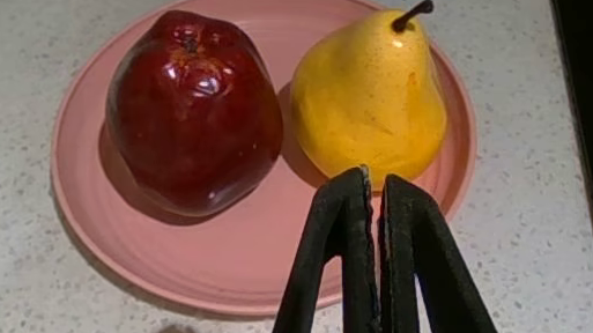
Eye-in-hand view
Q: Would a gripper starting at the left edge of the image have more or less risk of hitting the red apple than one at the right edge?
[A] more [B] less
A: A
Q: To narrow the gap between the yellow pear and the red apple by nudging only the red apple, which side of the red apple do you touch, right or left, in the camera's view?
[A] right [B] left
A: B
